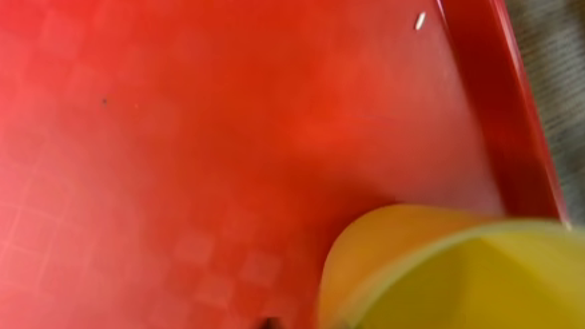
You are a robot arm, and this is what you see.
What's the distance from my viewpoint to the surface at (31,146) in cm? 14.1 centimetres
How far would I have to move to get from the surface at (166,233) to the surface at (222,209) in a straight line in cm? 2.1 centimetres
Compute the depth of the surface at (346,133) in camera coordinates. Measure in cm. 15.9 centimetres
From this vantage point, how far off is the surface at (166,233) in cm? 15.0 centimetres
